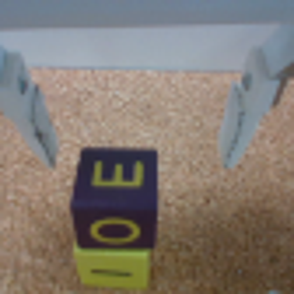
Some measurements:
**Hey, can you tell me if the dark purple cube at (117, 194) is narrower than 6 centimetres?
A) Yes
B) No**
A) Yes

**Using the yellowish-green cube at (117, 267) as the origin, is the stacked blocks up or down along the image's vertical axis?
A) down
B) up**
B) up

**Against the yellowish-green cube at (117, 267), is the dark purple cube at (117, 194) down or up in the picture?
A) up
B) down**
A) up

